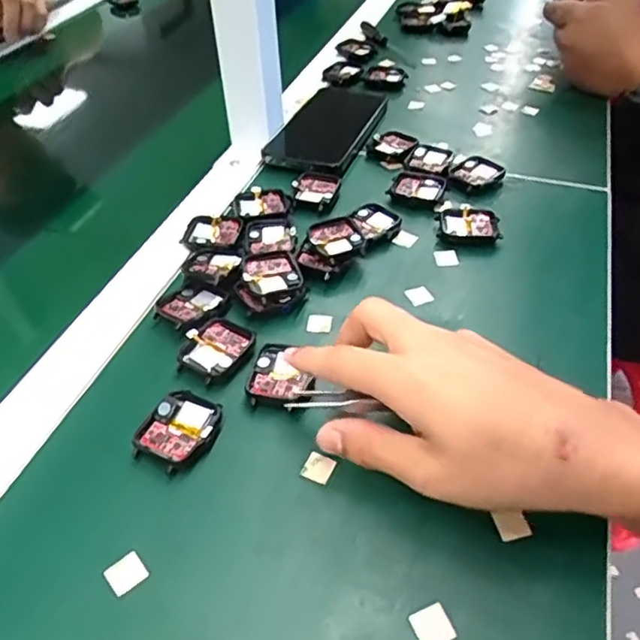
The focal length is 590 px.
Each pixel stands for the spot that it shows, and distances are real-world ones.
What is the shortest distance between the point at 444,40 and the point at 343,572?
0.713 metres

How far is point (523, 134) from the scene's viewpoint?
1.969 feet

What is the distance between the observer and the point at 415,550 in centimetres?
28.8

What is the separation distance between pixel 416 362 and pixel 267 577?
0.123 meters

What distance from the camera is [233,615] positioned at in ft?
0.873

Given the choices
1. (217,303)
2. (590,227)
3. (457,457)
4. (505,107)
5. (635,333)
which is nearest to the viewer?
(457,457)

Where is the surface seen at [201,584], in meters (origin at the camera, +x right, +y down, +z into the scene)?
(-0.055, 0.123, 0.277)

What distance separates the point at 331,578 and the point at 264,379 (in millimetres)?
120

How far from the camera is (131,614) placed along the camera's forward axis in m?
0.268

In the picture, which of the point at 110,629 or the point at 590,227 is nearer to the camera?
the point at 110,629

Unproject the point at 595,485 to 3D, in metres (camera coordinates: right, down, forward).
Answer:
(0.118, 0.071, 0.255)

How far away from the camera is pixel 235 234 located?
455mm

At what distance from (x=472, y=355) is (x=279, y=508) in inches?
4.92

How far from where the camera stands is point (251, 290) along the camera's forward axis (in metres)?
0.400

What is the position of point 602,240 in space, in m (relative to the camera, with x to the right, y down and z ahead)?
(0.248, -0.070, 0.522)

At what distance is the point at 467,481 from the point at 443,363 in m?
0.053

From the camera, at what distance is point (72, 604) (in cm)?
27.2

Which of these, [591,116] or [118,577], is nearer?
[118,577]

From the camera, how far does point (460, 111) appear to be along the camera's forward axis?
62.6 cm

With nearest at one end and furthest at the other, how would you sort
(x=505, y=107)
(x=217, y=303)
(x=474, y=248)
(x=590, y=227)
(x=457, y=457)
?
(x=457, y=457), (x=217, y=303), (x=474, y=248), (x=590, y=227), (x=505, y=107)

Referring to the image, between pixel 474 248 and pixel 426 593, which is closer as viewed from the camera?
pixel 426 593

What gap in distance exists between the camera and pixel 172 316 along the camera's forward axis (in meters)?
0.387

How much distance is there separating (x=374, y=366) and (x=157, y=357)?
15.0 cm
